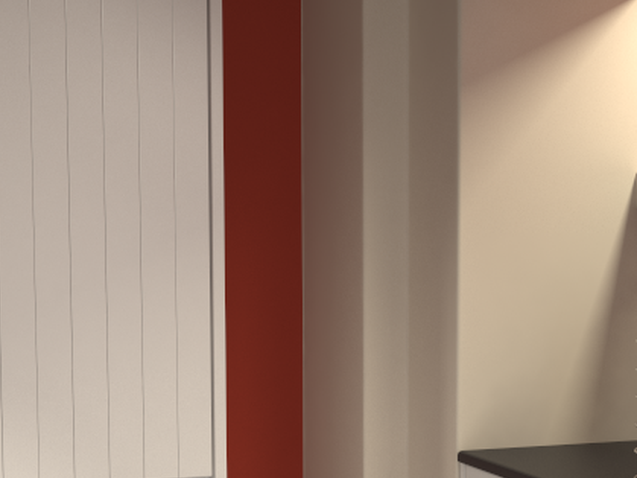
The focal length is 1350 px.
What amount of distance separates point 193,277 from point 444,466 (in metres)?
0.80

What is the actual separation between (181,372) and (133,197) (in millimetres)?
391

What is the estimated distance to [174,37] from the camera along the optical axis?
2.88 meters

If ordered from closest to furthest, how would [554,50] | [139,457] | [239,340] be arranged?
1. [139,457]
2. [554,50]
3. [239,340]

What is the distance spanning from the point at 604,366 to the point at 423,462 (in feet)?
1.58

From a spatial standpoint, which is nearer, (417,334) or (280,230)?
(417,334)

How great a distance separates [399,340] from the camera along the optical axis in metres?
3.41

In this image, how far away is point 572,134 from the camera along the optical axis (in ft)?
10.7

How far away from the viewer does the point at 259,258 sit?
12.2 ft

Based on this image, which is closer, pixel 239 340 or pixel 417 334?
pixel 417 334

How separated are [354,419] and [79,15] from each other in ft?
4.13

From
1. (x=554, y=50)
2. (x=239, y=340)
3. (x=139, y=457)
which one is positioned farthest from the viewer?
(x=239, y=340)

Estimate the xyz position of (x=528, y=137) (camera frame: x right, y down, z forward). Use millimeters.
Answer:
(476, -229, 3223)

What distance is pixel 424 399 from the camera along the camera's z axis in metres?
3.32

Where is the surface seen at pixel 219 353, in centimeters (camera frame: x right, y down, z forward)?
(-21, 25, 293)

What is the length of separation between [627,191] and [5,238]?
4.86 feet

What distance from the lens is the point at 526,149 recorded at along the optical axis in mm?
3221

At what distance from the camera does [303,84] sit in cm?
376

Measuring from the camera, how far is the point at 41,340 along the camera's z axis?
2.78 m

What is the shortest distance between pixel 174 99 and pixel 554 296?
3.36 ft

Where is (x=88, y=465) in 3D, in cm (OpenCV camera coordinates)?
(-49, 48, 282)

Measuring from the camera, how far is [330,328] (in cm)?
358
